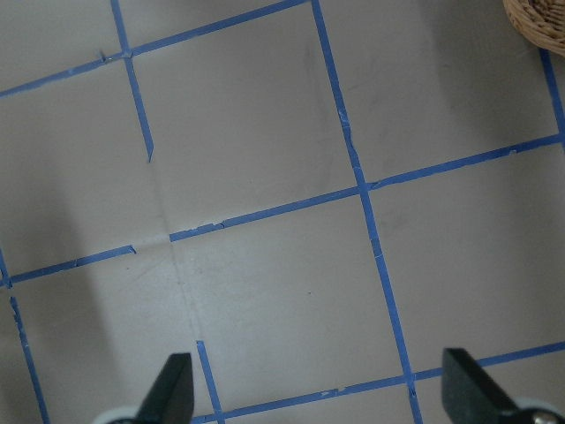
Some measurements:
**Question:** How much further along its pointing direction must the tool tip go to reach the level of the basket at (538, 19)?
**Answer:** 26.5 cm.

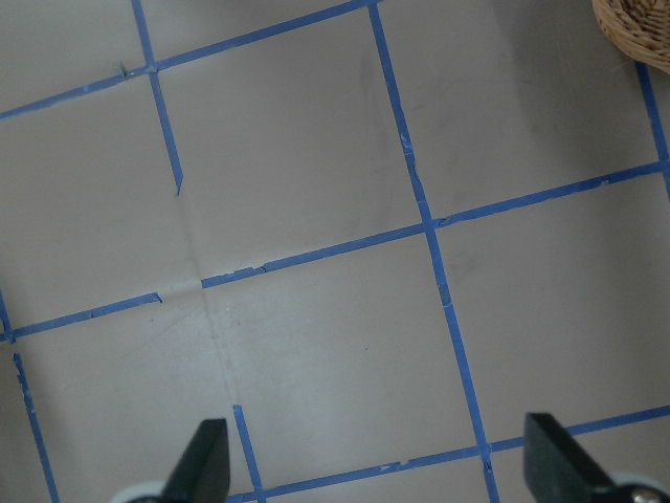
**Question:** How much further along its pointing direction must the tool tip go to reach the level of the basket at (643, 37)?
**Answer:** 26.8 cm.

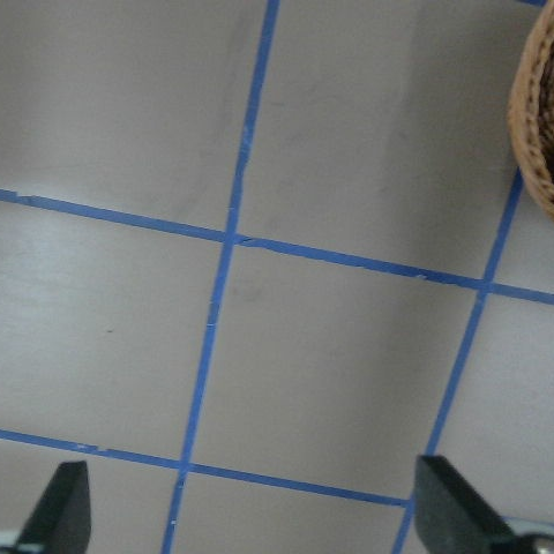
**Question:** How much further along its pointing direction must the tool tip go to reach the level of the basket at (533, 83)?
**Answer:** 23.3 cm.

